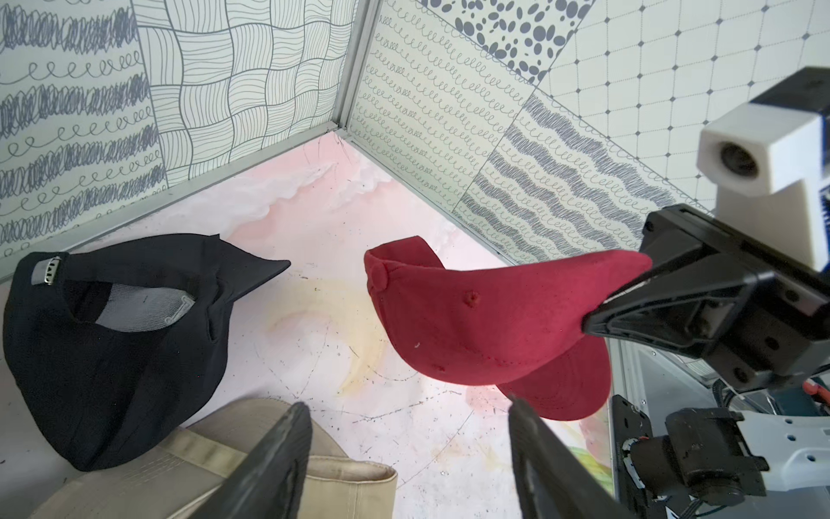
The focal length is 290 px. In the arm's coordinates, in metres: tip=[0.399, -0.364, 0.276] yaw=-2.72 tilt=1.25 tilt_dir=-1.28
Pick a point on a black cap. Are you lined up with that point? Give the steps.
Black cap: at (112, 359)
Going straight down, the gripper lands at: (320, 489)
Gap right in the image ≈ -0.177 m
Gap up in the image ≈ 0.075 m
Image right, in the arm's axes = (cos(yaw), sin(yaw)) = (cos(-2.72), sin(-2.72)) = (-0.912, -0.409)
Image up, in the arm's axes = (-sin(yaw), cos(yaw)) = (0.409, -0.912)
Move = gap right × image right + gap up × image up = -0.177 × (-0.912, -0.409) + 0.075 × (0.409, -0.912) = (0.192, 0.004) m
New position = tip + move = (0.399, -0.364) + (0.192, 0.004) = (0.591, -0.360) m
Length of the move = √(0.192² + 0.004²) = 0.192 m
Lined up (within 0.02 m)? 0.192 ≥ 0.02, so no
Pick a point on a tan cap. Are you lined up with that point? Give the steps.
Tan cap: at (180, 468)
Going straight down, the gripper lands at: (320, 489)
Gap right in the image ≈ -0.104 m
Gap up in the image ≈ 0.014 m
Image right, in the arm's axes = (cos(yaw), sin(yaw)) = (cos(-2.72), sin(-2.72)) = (-0.912, -0.409)
Image up, in the arm's axes = (-sin(yaw), cos(yaw)) = (0.409, -0.912)
Move = gap right × image right + gap up × image up = -0.104 × (-0.912, -0.409) + 0.014 × (0.409, -0.912) = (0.101, 0.030) m
New position = tip + move = (0.399, -0.364) + (0.101, 0.030) = (0.500, -0.334) m
Length of the move = √(0.101² + 0.030²) = 0.105 m
Lined up (within 0.02 m)? 0.105 ≥ 0.02, so no
